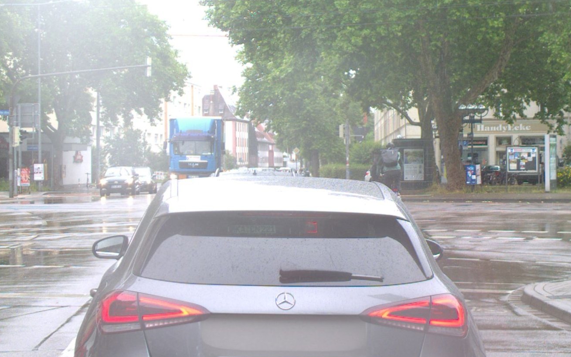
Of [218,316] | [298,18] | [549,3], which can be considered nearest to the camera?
[218,316]

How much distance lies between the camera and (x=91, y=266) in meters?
5.83

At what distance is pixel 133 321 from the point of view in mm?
5860

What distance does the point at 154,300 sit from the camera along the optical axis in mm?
5828

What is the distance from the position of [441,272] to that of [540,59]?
68863 mm

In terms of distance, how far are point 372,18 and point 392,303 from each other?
54871mm

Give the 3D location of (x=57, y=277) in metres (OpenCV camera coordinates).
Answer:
(-0.89, 0.38, 5.82)

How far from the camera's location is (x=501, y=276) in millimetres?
5819

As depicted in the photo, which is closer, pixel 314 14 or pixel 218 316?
pixel 218 316

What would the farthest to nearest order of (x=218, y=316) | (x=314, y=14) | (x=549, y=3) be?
(x=549, y=3) → (x=314, y=14) → (x=218, y=316)

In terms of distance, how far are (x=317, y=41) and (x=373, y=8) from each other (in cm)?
807

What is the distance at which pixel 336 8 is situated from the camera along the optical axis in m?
61.7

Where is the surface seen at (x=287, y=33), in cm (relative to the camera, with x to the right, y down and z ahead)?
(7, -627, 6489)

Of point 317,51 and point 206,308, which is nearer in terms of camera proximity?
point 206,308

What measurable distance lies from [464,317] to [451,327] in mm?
67

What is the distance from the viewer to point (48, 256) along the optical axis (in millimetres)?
5893

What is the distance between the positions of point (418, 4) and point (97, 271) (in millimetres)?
56386

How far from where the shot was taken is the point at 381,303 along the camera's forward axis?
5872mm

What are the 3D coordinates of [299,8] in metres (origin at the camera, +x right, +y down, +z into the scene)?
(0.58, -7.18, 63.34)

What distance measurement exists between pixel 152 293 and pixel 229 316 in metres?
0.32

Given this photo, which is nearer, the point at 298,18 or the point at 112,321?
the point at 112,321

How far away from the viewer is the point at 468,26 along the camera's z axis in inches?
2518

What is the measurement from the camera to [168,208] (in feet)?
19.5
